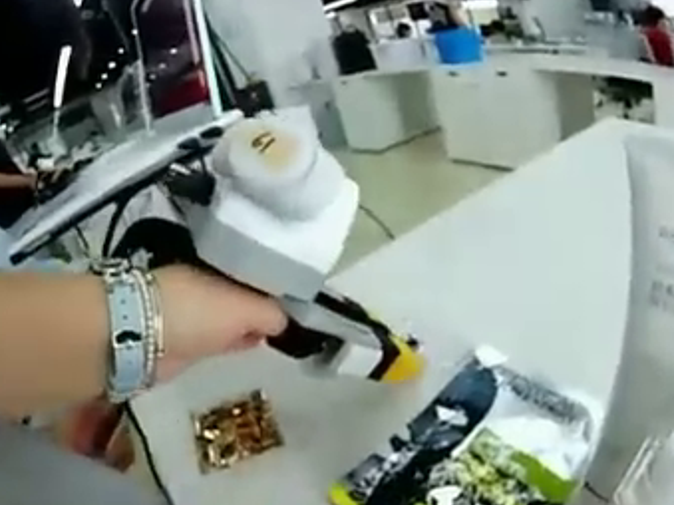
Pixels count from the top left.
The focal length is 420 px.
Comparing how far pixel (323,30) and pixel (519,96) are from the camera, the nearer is pixel (519,96).
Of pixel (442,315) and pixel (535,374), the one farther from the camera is pixel (442,315).
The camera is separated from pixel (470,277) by 39.1 cm.
